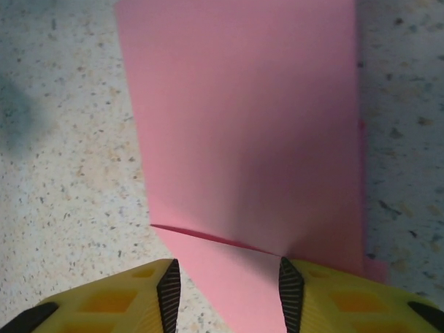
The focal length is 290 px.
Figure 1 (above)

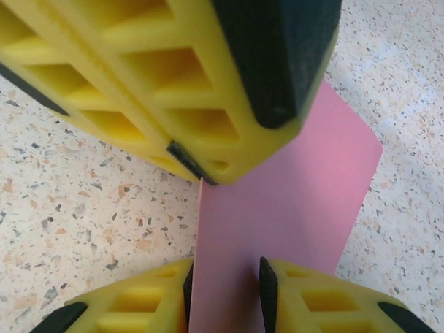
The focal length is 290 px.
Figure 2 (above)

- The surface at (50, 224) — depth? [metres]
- 0.090 metres
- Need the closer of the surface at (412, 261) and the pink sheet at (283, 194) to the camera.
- The pink sheet at (283, 194)
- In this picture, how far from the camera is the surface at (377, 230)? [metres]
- 0.137 metres
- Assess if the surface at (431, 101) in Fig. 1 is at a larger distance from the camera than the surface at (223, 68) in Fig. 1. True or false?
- False
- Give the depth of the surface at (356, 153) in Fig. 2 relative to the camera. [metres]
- 0.148 metres
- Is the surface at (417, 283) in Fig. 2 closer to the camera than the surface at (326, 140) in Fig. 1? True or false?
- False
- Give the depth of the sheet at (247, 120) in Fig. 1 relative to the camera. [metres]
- 0.099 metres
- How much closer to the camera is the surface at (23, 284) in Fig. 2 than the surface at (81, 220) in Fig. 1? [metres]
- 0.083 metres
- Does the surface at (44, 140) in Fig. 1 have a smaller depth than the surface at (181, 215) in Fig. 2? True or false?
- False
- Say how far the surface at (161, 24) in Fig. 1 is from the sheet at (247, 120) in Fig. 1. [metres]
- 0.054 metres
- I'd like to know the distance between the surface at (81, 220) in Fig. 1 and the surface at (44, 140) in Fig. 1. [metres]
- 0.053 metres
